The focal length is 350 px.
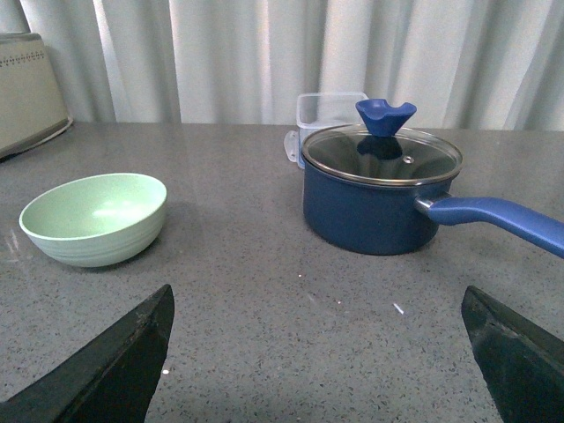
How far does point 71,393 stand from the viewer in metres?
0.06

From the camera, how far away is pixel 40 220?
0.34m

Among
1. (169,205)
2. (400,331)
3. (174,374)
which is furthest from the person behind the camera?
(169,205)

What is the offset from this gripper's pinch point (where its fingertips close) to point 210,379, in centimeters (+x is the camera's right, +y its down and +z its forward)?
(-5.9, 9.4, 14.8)

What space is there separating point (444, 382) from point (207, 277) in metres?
0.22

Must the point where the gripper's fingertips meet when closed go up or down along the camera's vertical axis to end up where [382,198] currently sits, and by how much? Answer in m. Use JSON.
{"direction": "up", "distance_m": 0.038}

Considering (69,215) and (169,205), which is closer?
(69,215)

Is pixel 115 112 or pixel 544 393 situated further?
pixel 115 112

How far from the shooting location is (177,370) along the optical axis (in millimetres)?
254

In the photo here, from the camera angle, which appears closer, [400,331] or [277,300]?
[400,331]

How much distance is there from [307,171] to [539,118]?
67.6 cm

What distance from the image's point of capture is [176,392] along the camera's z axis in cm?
24.0

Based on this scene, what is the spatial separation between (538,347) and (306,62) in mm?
716

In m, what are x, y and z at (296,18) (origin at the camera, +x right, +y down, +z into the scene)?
(0.027, -0.369, 0.653)

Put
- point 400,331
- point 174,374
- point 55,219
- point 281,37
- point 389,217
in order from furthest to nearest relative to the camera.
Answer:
1. point 281,37
2. point 55,219
3. point 389,217
4. point 400,331
5. point 174,374

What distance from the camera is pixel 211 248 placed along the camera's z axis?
0.38 meters

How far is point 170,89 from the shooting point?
783 mm

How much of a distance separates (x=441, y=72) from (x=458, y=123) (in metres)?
0.13

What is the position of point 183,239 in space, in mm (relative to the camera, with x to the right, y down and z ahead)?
(-111, 26, 395)

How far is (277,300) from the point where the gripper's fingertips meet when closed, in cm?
22.1

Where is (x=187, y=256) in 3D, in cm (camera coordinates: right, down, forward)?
(-10.0, 4.3, 36.8)

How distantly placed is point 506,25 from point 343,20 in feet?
1.04

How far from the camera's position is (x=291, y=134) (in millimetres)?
690

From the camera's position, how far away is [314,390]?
0.24 m

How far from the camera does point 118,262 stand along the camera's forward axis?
0.34 m

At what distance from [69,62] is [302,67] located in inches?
19.37

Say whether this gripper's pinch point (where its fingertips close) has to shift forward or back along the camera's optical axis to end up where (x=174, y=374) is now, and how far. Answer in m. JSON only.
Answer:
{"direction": "forward", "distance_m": 0.151}
